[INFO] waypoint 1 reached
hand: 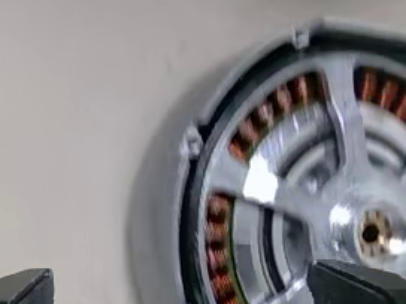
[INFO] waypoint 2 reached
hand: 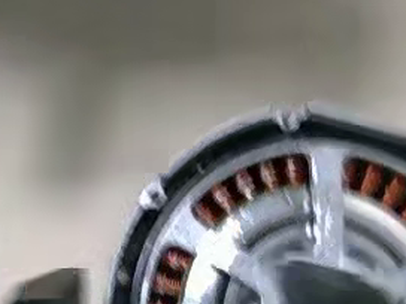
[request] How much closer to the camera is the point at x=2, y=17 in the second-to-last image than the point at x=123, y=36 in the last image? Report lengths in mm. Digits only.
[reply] 32
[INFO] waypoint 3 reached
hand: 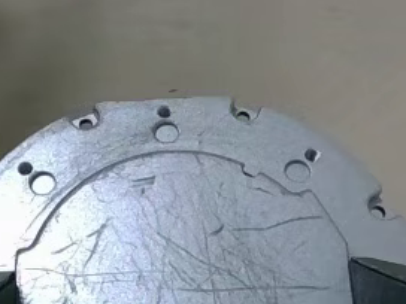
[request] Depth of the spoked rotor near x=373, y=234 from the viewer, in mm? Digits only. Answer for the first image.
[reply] 133
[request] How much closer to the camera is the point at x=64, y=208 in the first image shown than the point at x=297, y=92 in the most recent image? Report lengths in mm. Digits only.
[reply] 52
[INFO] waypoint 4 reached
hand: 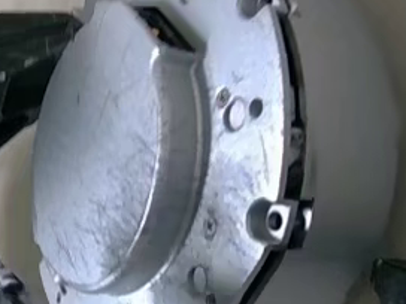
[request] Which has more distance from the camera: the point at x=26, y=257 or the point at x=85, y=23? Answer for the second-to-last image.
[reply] point at x=85, y=23
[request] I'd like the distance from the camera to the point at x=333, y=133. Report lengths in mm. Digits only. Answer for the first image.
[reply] 136
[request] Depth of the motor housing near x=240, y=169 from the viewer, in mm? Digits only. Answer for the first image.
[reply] 127
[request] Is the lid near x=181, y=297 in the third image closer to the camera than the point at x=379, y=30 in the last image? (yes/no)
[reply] yes
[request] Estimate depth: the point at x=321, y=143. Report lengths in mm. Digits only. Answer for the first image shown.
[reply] 135
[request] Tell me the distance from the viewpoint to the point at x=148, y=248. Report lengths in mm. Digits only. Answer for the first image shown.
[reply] 133
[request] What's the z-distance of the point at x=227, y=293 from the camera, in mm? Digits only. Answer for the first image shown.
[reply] 122
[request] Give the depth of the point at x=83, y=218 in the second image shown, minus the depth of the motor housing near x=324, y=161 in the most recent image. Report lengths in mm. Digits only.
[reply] 61
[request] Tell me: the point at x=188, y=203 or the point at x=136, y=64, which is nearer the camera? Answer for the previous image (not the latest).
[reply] point at x=188, y=203
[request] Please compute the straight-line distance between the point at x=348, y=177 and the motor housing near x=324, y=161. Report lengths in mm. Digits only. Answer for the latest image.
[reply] 6
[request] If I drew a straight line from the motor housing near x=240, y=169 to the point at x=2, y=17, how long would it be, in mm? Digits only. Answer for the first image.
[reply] 64
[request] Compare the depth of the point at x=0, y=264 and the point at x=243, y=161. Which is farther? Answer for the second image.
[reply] point at x=0, y=264
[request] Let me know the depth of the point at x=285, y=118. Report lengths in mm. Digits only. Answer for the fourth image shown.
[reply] 87
